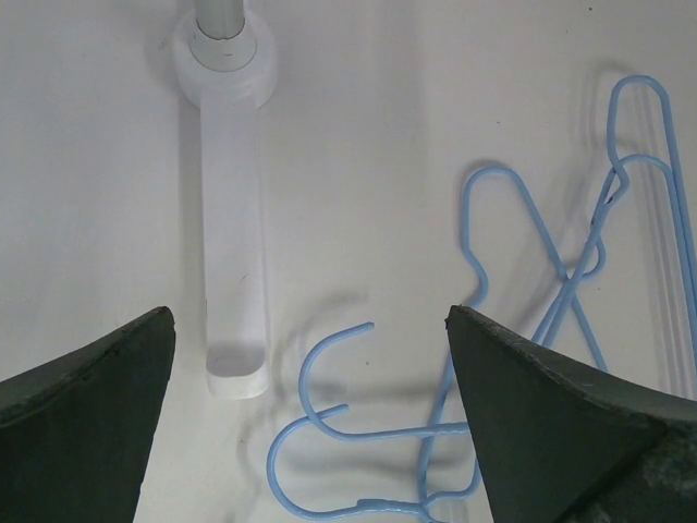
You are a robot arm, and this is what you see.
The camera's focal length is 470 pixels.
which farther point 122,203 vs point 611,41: Point 611,41
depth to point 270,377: 242 mm
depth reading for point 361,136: 277 mm
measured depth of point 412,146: 279 mm
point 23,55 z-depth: 266 mm
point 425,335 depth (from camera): 256 mm
